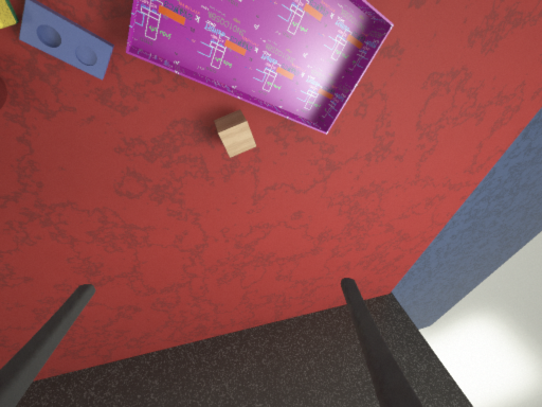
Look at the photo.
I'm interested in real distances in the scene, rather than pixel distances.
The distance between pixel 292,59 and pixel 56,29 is 23 cm.
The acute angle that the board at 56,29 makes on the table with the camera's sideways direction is 36°.
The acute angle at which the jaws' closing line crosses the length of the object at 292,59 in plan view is 27°.
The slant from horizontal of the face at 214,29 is 0°.
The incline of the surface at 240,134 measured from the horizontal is 0°.
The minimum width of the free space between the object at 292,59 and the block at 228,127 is 2 cm.
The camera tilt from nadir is 45°.
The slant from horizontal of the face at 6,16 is 90°.
